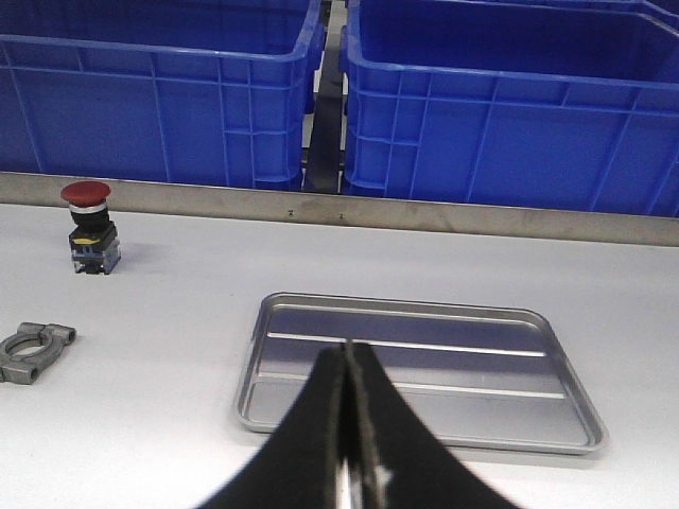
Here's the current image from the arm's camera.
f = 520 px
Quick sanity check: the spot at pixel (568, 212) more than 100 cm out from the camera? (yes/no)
no
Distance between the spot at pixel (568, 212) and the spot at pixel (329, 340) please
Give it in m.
approx 0.332 m
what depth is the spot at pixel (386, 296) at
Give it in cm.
It's roughly 46.9 cm from the lens.
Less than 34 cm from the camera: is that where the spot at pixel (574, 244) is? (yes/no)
no
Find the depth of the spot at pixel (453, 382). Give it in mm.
About 373 mm.
